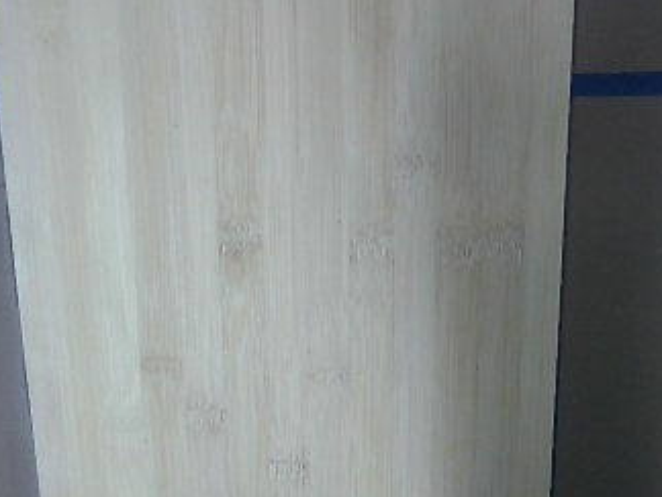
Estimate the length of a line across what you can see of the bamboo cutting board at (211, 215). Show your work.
True size ≈ 23.8 cm
Edges: (11, 215), (562, 215)
Apparent size = 562 − 11 = 551 px
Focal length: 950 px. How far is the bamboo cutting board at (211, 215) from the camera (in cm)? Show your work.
Depth = focal length × true size ÷ apparent size = 950 × 23.8 ÷ 551 = 41.0 cm
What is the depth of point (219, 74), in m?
0.390
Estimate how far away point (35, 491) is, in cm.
45.9
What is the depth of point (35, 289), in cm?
41.8
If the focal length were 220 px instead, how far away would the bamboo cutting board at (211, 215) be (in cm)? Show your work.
Depth = focal length × true size ÷ apparent size = 220 × 23.8 ÷ 551 = 9.5 cm
